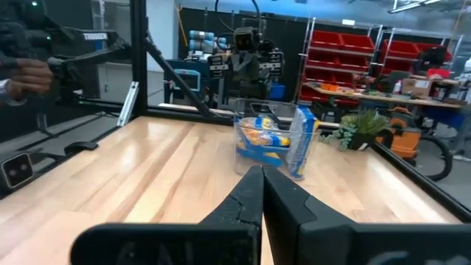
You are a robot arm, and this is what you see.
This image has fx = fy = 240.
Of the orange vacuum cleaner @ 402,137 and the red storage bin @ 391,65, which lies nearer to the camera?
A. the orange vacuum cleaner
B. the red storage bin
A
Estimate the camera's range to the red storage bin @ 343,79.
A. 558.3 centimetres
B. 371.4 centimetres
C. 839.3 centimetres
B
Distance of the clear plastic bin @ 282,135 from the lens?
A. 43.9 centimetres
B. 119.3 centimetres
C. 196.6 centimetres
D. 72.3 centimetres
A
